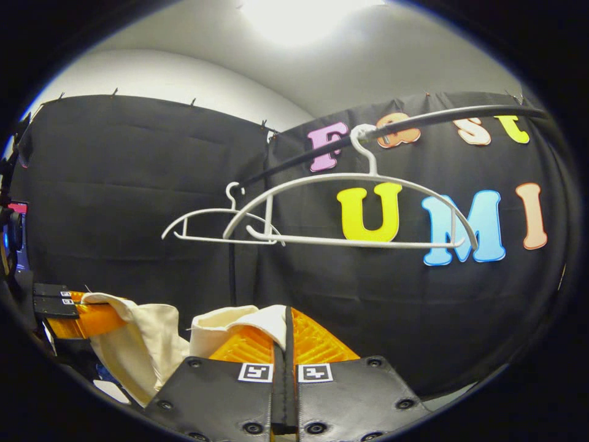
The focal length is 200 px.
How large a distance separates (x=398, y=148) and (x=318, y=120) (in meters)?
0.603

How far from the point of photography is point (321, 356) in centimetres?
7.5

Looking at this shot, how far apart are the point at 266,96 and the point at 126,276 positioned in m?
2.446

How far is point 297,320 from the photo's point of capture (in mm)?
115

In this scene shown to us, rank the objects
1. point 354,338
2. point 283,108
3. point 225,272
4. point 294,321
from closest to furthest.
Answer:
point 294,321, point 354,338, point 225,272, point 283,108

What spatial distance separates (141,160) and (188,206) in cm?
37.3

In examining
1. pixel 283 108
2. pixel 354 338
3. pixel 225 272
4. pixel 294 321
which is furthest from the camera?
pixel 283 108

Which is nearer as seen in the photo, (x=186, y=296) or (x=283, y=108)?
(x=186, y=296)

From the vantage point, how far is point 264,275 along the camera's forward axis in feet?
3.611

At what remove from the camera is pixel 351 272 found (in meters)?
0.835

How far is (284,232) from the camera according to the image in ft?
3.502

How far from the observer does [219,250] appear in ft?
3.155

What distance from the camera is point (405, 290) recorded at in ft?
2.189

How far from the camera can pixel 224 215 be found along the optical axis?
1010 mm

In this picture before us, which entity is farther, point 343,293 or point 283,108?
point 283,108

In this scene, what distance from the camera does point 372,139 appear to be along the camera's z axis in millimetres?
245

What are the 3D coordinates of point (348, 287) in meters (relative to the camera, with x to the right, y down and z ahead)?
(0.252, 0.343, 0.827)

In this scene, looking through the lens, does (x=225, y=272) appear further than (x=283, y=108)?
No

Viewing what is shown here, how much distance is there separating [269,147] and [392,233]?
1059 millimetres

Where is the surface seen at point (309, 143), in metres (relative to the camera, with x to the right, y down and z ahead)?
(0.098, -0.547, 1.130)

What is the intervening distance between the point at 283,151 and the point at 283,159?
0.239 feet

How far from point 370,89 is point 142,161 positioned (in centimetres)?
248.8

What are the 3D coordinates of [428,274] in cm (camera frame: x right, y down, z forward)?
(53.4, 23.2, 62.0)
